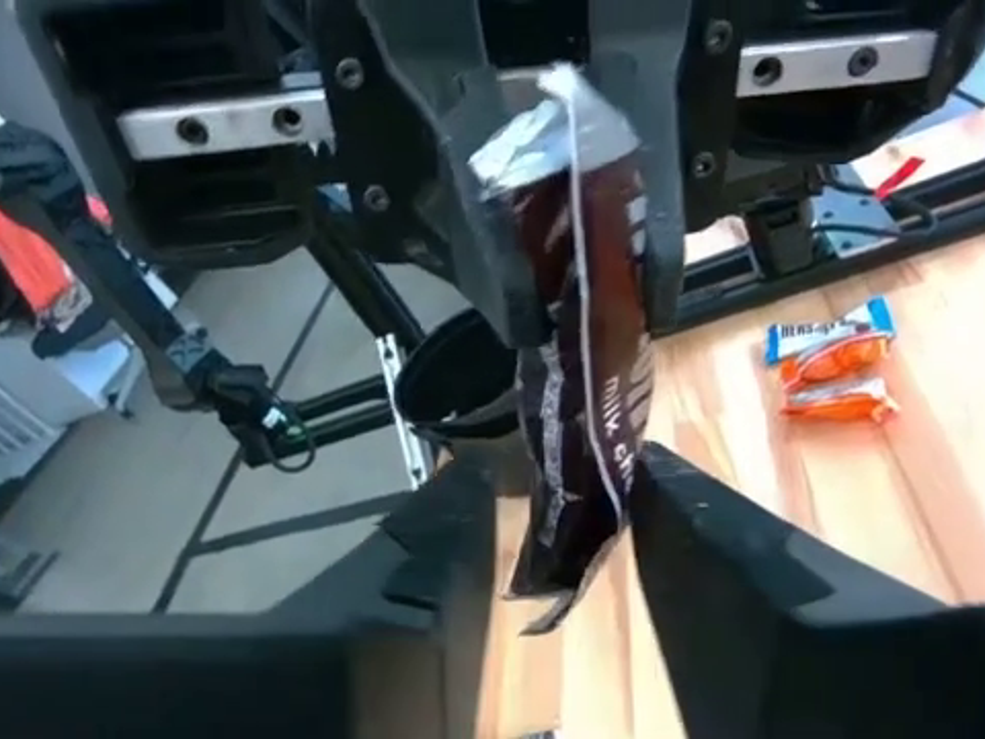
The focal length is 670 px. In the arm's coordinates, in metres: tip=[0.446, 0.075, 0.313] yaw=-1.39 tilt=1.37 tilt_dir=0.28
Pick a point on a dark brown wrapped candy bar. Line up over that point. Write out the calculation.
Dark brown wrapped candy bar: at (569, 352)
Where the gripper would land: (578, 478)
Gap right in the picture ≈ 0.011 m
Gap up in the picture ≈ -0.015 m (measured in the arm's xy plane; from this camera angle, the point appears above the landing spot)
Picture right, in the arm's axes = (cos(yaw), sin(yaw)) = (cos(-1.39), sin(-1.39)) = (0.180, -0.984)
Picture up, in the arm's axes = (-sin(yaw), cos(yaw)) = (0.984, 0.180)
Move = gap right × picture right + gap up × picture up = 0.011 × (0.180, -0.984) + (-0.015) × (0.984, 0.180) = (-0.013, -0.014) m
Goal = tip + move = (0.446, 0.075) + (-0.013, -0.014) = (0.433, 0.061) m
Length of the move = √((-0.013)² + (-0.014)²) = 0.019 m
Already lined up (within 0.02 m)? 0.019 < 0.02, so yes
